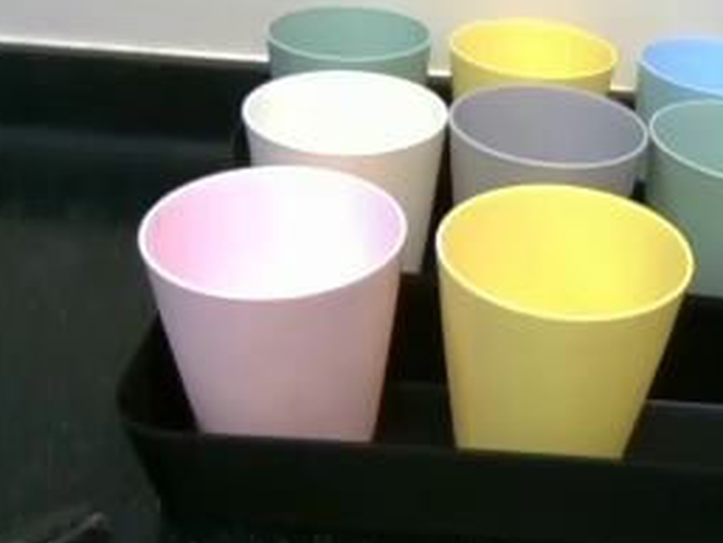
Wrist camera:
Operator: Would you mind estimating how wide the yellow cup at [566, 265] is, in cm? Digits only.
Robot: 6.2
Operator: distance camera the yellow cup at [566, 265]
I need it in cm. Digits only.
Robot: 29.4
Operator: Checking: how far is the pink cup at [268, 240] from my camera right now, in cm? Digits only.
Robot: 29.4
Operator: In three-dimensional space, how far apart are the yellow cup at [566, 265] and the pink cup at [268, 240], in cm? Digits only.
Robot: 9.6
